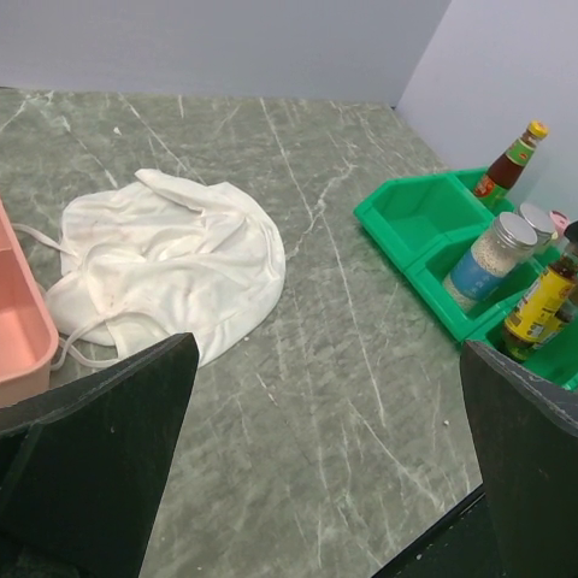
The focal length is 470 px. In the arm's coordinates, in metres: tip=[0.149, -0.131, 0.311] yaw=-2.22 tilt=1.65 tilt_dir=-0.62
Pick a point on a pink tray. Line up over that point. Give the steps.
Pink tray: at (9, 331)
Spot straight below the gripper: (176, 572)
Error right in the picture ≈ -0.186 m
Error up in the picture ≈ 0.163 m
Picture right, in the arm's axes = (cos(yaw), sin(yaw)) = (cos(-2.22), sin(-2.22)) = (-0.605, -0.797)
Picture up, in the arm's axes = (-sin(yaw), cos(yaw)) = (0.797, -0.605)
Move = error right * picture right + error up * picture up = -0.186 * (-0.605, -0.797) + 0.163 * (0.797, -0.605) = (0.242, 0.050) m
Goal = tip + move = (0.149, -0.131) + (0.242, 0.050) = (0.391, -0.081) m
Distance to move = sqrt(0.242^2 + 0.050^2) = 0.247 m
Already lined up (within 0.02 m)? 0.247 >= 0.02, so no
